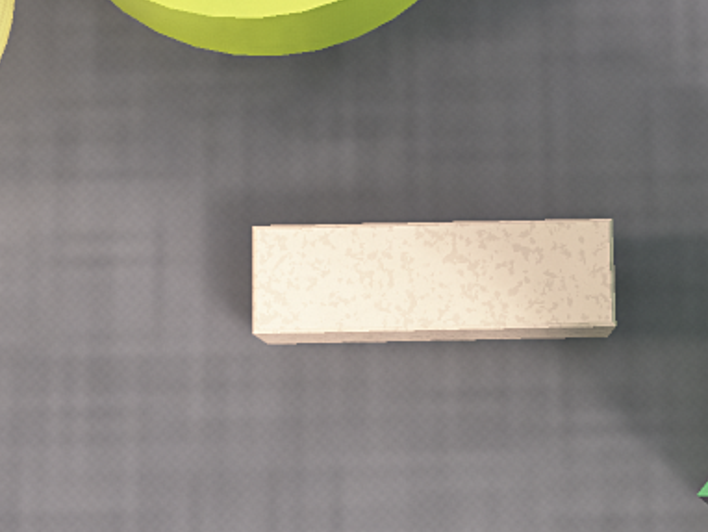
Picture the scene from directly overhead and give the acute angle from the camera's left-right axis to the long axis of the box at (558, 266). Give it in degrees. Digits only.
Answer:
0
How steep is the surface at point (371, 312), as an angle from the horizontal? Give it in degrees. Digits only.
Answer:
0
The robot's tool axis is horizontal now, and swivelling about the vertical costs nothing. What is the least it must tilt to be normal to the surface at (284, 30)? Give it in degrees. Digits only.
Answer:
0
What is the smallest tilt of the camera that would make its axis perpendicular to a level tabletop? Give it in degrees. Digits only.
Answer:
10
